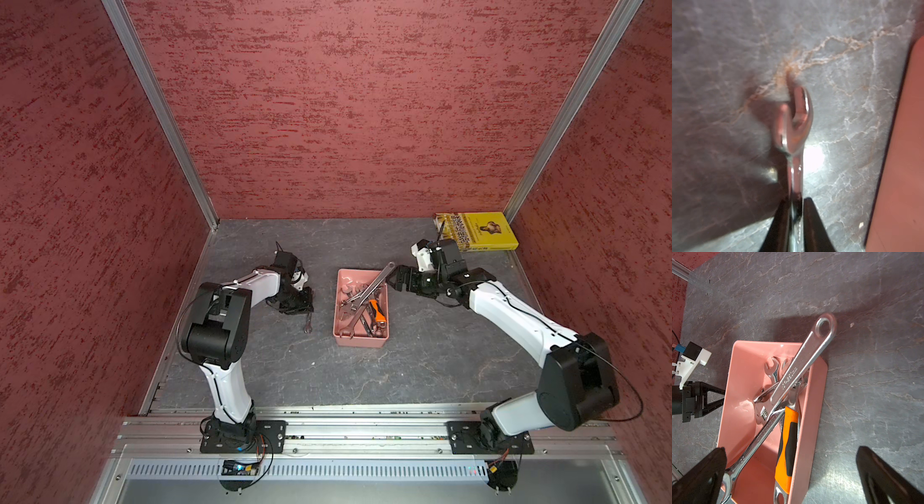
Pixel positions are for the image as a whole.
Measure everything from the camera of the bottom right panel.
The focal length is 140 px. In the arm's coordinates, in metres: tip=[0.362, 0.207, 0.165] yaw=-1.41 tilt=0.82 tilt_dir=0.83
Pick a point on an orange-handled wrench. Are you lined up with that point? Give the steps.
Orange-handled wrench: pixel (786, 448)
Spot straight below the gripper: (844, 423)
Offset right in the image ≈ -0.066 m
Offset up in the image ≈ -0.030 m
Image right, in the arm's axes = (cos(yaw), sin(yaw)) = (cos(-1.41), sin(-1.41)) = (0.160, -0.987)
Image up, in the arm's axes = (-sin(yaw), cos(yaw)) = (0.987, 0.160)
Move = offset right · image right + offset up · image up = -0.066 · (0.160, -0.987) + (-0.030) · (0.987, 0.160) = (-0.040, 0.060) m
Goal = tip + move = (0.362, 0.207) + (-0.040, 0.060) = (0.322, 0.267) m
Distance to move = √((-0.040)² + 0.060²) = 0.072 m
Lined up (within 0.02 m)? 0.072 ≥ 0.02, so no
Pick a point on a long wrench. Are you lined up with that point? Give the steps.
Long wrench: pixel (799, 374)
Spot straight below the gripper: (844, 423)
Offset right in the image ≈ -0.033 m
Offset up in the image ≈ 0.064 m
Image right, in the arm's axes = (cos(yaw), sin(yaw)) = (cos(-1.41), sin(-1.41)) = (0.160, -0.987)
Image up, in the arm's axes = (-sin(yaw), cos(yaw)) = (0.987, 0.160)
Move = offset right · image right + offset up · image up = -0.033 · (0.160, -0.987) + 0.064 · (0.987, 0.160) = (0.058, 0.043) m
Goal = tip + move = (0.362, 0.207) + (0.058, 0.043) = (0.420, 0.250) m
Distance to move = √(0.058² + 0.043²) = 0.072 m
Lined up (within 0.02 m)? 0.072 ≥ 0.02, so no
